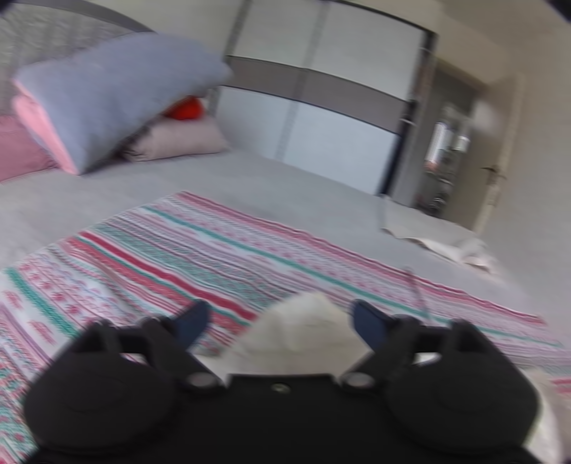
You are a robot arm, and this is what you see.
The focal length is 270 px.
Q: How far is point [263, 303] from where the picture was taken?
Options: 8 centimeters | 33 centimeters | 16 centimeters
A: 33 centimeters
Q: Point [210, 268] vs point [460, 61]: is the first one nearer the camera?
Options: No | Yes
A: Yes
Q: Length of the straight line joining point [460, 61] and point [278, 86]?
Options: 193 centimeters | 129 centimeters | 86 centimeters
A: 193 centimeters
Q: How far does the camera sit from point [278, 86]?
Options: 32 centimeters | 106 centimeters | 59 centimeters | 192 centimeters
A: 192 centimeters
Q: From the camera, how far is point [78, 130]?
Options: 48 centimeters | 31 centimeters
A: 48 centimeters
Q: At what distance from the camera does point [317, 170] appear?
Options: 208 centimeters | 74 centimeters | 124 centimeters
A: 208 centimeters
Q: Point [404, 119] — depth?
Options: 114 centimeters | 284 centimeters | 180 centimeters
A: 180 centimeters
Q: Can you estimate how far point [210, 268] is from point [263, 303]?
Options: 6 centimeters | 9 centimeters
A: 9 centimeters
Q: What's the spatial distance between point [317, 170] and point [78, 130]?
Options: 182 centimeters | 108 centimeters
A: 182 centimeters
